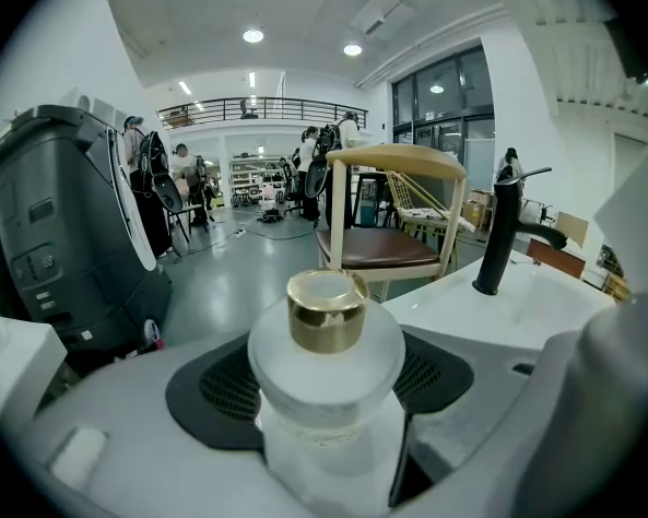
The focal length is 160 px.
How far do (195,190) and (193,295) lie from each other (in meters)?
2.116

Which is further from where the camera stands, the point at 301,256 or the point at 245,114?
the point at 245,114

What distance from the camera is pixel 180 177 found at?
1.994m

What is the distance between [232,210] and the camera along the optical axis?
367.3 cm

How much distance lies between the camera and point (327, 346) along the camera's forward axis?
0.069 metres

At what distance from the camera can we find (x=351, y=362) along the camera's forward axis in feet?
0.231

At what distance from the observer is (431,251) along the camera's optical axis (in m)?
0.482

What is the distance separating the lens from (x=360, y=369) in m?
0.068

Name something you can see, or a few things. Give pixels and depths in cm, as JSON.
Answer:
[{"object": "upright frosted bottle", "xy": [325, 371], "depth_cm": 6.7}]

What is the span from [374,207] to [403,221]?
1.603 m

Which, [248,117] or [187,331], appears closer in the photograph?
[187,331]

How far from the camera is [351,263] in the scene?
424mm

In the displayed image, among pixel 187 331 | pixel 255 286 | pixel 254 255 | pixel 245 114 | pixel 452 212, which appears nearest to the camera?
pixel 452 212

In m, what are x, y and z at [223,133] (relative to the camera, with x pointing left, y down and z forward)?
(2.897, -3.526, 3.545)

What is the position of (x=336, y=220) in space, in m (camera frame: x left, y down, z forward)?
(-0.026, -0.084, 0.350)

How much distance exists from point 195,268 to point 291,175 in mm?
2542

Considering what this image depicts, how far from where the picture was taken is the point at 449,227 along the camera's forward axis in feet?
1.293

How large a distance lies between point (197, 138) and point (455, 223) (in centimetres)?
594.6
